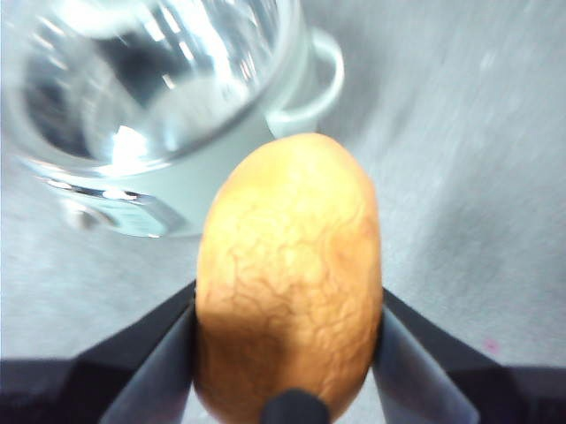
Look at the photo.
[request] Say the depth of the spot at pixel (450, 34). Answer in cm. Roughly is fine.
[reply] ~42 cm
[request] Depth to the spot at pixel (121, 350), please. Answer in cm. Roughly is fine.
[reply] ~8 cm
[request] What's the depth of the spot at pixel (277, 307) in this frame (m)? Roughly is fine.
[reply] ~0.09 m
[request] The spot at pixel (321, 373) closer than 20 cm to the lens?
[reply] yes
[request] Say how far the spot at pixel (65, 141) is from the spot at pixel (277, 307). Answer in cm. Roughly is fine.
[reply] ~29 cm
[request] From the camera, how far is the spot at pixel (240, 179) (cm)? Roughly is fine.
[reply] ~10 cm
